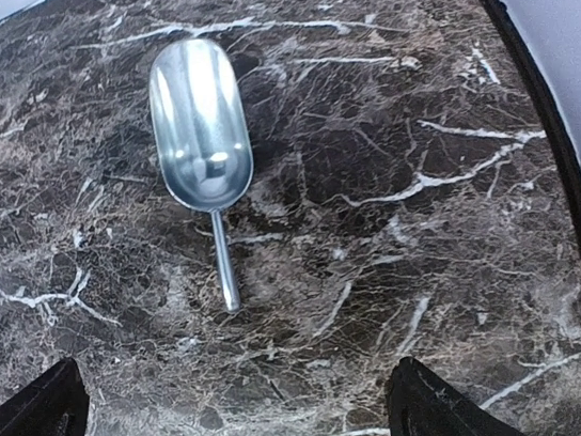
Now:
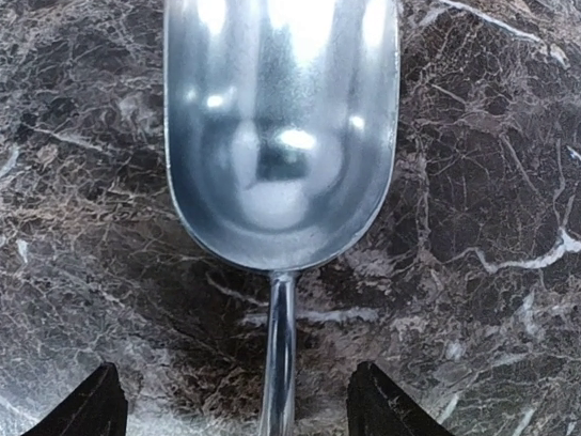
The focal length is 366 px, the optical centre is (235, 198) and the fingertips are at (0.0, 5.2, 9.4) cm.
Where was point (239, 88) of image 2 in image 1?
[190, 142]
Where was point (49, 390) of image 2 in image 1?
[123, 301]
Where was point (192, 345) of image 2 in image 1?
[191, 262]
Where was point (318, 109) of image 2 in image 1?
[226, 142]
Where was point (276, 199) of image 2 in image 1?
[214, 184]
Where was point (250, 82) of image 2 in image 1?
[194, 139]
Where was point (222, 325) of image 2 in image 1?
[204, 250]
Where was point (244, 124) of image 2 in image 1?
[196, 157]
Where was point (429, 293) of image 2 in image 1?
[312, 222]
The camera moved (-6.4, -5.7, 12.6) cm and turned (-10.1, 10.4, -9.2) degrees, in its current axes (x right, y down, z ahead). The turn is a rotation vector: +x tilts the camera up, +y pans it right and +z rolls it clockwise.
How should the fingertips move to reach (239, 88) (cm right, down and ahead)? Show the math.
Same point in image 1: (190, 142)
Lens distortion: small
Without the rotation = (190, 142) rotated by (10.1, -10.4, 9.2) degrees = (133, 57)
Shift in x = 133 − 239 = -106 px
Pixels from centre = 133 − 235 = -102 px
Depth = (focal length × move right − pixels from centre × move ahead) ÷ shift = (366 × (-6.4) − (-102) × 12.6) ÷ (-106) = (-2342.4 − (-1285.2)) ÷ (-106) = -1057.2 ÷ (-106) = 10.0 cm
Right of the camera = (x − centre x) × depth ÷ focal length = (239 − 235) × 10.0 ÷ 366 = 0.1 cm
Down from the camera = (y − centre y) × depth ÷ focal length = (88 − 198) × 10.0 ÷ 366 = -3.0 cm
From the fingertips = (right, down, depth) − fingertips = (0.1, -3.0, 10.0) − (0.0, 5.2, 9.4) = (0.1, -8.2, 0.6) cm
If I closed now, would that point be between the fingertips? no
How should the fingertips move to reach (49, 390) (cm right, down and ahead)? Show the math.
Same point in image 1: (123, 301)
Lens distortion: too large to triangulate
Estimated depth ≈ 11.1 cm
Right of the camera ≈ -6.9 cm
Down from the camera ≈ 7.1 cm
From the fingertips = (right, down, depth) − fingertips = (-6.9, 7.1, 11.1) − (0.0, 5.2, 9.4) = (-6.9, 1.9, 1.7) cm
If I closed now, would that point be between the fingertips? no
